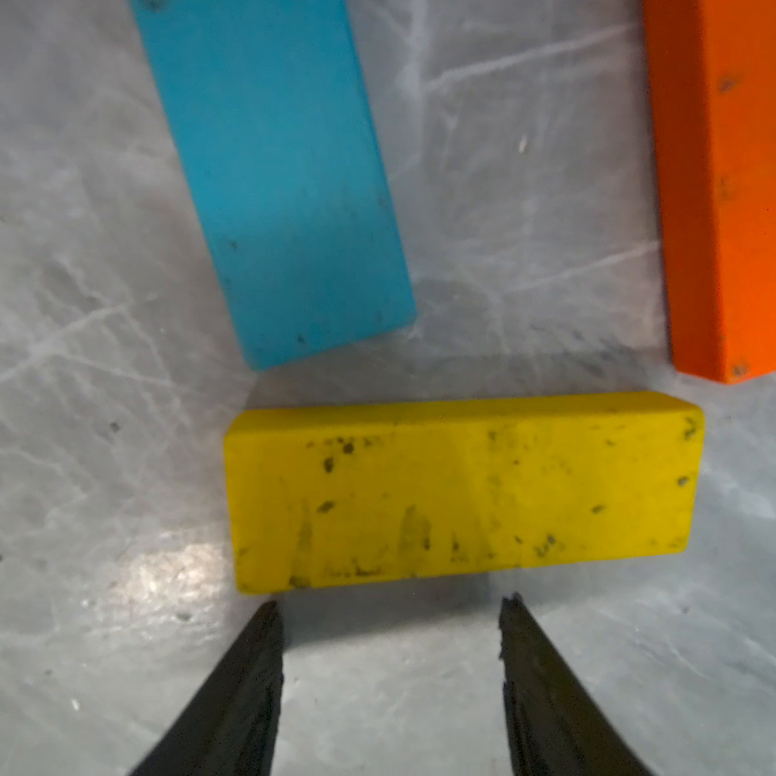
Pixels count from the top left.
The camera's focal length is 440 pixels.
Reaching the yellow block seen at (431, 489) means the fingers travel 1 cm to the right, 4 cm up and 0 cm forward.
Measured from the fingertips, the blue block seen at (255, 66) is 10 cm away.
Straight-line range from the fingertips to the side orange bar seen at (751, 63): 12 cm.
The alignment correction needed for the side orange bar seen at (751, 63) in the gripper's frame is 6 cm to the right and 10 cm up.
